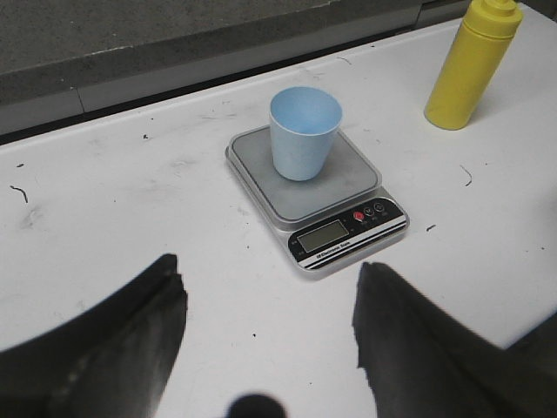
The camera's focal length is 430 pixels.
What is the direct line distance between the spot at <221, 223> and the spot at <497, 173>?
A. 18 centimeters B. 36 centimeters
B
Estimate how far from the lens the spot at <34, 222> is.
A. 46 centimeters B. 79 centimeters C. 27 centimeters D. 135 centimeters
A
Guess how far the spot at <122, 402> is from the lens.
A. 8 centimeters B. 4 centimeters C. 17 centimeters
A
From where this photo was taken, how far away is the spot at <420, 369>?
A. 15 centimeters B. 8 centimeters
B
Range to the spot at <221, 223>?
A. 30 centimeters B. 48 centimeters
B
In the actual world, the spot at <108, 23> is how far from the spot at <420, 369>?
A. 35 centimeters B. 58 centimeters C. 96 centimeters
B
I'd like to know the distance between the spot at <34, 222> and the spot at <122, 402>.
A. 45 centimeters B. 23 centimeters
A
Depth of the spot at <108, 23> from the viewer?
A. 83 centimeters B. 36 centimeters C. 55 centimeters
C
